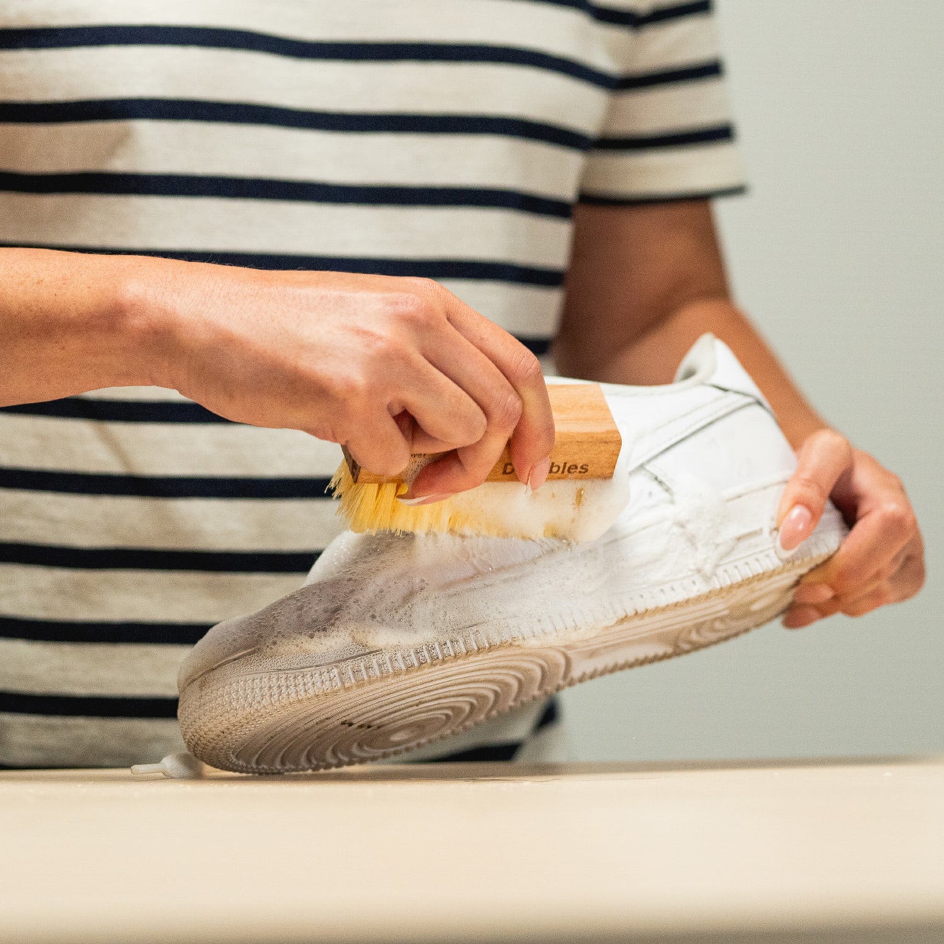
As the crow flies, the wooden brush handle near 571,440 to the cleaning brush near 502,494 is 0.036 meters.
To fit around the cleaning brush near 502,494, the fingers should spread 0.036 meters.
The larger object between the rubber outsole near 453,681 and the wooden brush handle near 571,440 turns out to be the rubber outsole.
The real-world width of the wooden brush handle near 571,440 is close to 0.038 meters.
